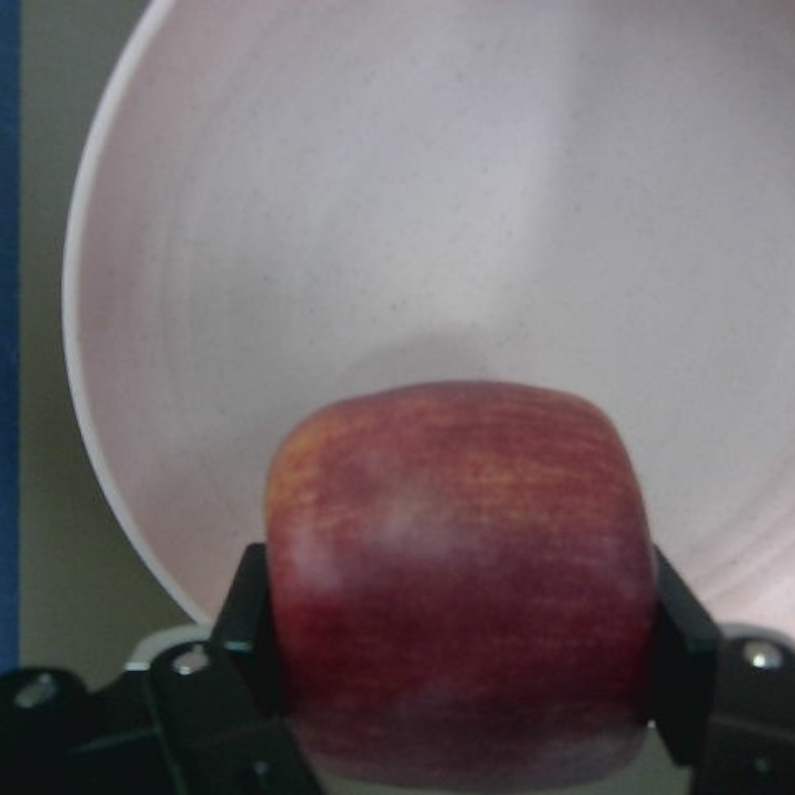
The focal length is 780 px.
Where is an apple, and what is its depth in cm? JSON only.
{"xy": [461, 562], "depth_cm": 10.8}
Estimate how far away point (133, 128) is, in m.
0.130
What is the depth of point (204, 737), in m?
0.085
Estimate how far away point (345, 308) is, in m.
0.166
